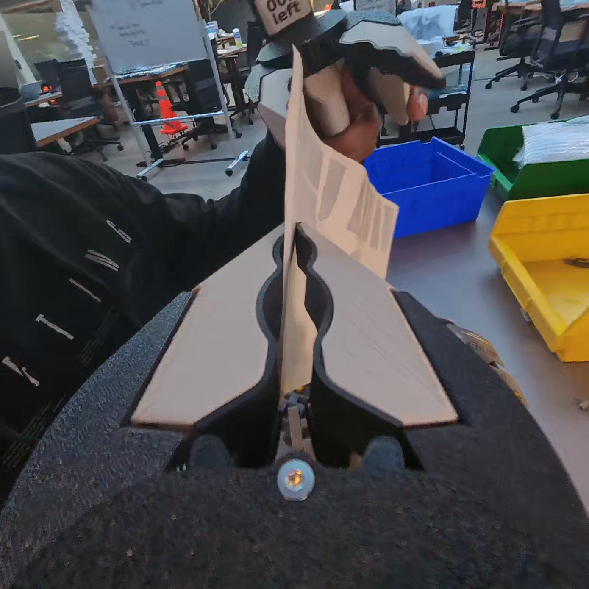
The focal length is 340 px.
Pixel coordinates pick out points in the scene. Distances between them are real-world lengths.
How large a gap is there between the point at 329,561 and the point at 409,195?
0.576 meters

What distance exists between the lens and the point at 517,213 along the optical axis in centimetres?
47.2

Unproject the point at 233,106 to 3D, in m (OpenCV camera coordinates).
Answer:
(-0.858, -2.710, 4.594)

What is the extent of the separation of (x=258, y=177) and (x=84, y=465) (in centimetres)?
36.5

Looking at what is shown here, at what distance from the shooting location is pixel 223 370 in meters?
0.075

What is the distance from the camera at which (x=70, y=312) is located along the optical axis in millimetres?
315

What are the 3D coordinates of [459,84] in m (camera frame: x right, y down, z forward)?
(1.205, -1.545, 2.310)

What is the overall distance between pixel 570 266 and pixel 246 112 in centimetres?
496.2

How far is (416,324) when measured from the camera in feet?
0.281

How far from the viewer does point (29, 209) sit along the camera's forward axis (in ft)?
1.070

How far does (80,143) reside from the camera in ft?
13.909

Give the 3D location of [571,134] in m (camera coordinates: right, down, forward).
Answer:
(0.517, -0.302, 0.596)

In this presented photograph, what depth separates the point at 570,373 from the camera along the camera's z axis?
378 millimetres

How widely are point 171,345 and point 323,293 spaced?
4.3 centimetres

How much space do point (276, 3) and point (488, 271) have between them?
1.507 ft

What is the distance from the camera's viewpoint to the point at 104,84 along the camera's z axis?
332.9cm

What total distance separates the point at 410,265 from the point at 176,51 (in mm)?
2921

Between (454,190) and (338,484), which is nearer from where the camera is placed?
(338,484)

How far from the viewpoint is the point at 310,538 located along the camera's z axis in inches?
1.95

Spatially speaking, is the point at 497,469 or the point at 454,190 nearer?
the point at 497,469
